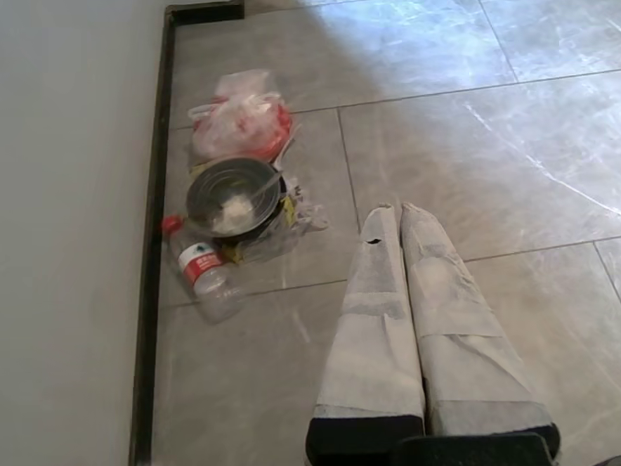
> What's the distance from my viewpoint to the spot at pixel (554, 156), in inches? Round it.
Looks like 34 in.
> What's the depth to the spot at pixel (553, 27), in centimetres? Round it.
Close to 107 cm.
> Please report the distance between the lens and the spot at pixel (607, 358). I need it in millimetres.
Its depth is about 664 mm.
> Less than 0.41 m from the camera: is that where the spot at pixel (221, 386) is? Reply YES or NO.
NO
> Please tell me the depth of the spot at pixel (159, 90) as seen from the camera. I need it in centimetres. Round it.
Looks like 103 cm.
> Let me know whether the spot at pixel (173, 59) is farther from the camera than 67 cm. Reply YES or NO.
YES
